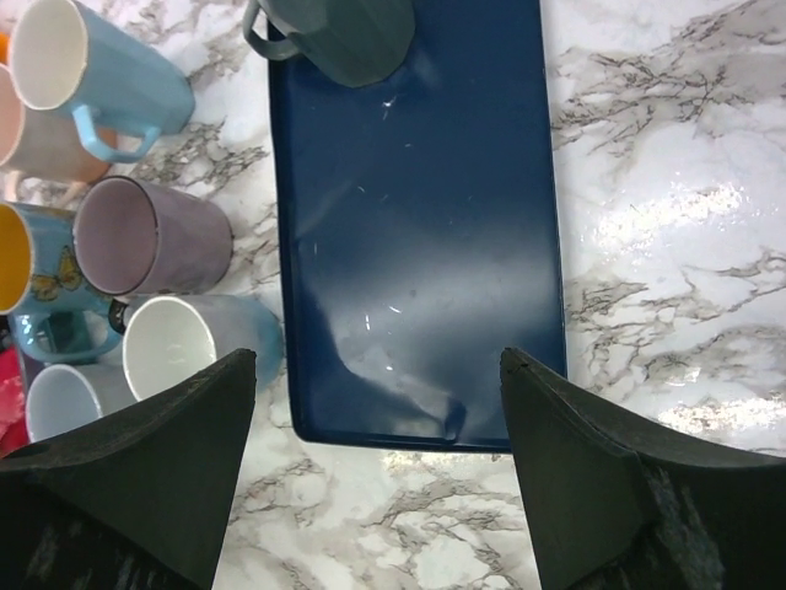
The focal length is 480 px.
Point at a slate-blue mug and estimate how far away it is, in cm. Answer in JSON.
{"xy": [77, 68], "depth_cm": 33.0}
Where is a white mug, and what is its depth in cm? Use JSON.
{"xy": [176, 334], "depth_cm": 38.0}
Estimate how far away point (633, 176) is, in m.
0.308
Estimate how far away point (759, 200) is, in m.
0.284
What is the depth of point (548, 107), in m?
0.322
